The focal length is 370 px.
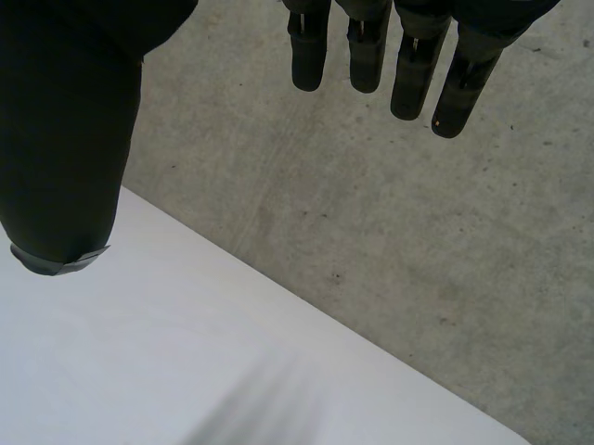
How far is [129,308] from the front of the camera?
0.447 metres

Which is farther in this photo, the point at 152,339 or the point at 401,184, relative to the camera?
the point at 401,184

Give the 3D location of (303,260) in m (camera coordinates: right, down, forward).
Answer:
(0.020, 0.081, 0.719)

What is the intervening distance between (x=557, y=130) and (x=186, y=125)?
0.677 metres

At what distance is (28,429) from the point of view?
0.270m

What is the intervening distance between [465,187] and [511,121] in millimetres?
125

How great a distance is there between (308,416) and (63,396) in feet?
0.827

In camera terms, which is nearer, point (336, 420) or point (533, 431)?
point (336, 420)

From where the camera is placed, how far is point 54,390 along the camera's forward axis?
0.305 m

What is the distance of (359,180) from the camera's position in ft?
2.204

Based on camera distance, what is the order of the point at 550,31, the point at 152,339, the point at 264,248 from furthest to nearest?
the point at 264,248 → the point at 550,31 → the point at 152,339

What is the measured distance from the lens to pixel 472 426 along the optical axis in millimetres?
572

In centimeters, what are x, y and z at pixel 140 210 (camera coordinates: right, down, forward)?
(-31.6, -1.8, 75.3)

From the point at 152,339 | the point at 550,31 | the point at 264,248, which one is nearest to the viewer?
the point at 152,339

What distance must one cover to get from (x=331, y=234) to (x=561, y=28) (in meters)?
0.487

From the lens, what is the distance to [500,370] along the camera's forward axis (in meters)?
0.623

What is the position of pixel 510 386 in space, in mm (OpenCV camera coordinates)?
(371, 286, 621)

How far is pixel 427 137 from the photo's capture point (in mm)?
629

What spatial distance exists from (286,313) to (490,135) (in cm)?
45.3

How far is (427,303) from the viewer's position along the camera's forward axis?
0.653m

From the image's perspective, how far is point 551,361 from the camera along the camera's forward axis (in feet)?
1.963

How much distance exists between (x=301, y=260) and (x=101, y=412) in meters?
0.457
